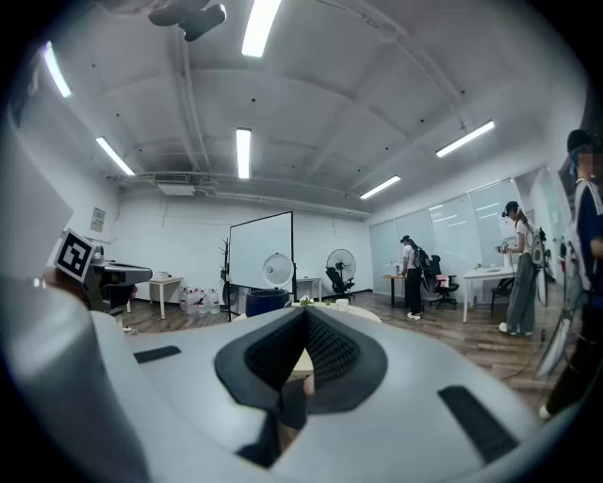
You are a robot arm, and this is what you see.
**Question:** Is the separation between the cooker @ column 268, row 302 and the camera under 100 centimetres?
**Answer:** yes

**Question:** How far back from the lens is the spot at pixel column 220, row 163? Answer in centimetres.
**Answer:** 310.6 centimetres

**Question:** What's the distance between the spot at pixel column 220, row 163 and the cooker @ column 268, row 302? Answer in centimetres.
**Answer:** 387.1 centimetres

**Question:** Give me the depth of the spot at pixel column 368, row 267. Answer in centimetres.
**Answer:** 474.6 centimetres

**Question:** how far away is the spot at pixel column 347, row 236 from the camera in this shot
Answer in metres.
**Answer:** 4.752 metres

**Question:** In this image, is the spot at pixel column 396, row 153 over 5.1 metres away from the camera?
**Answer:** no

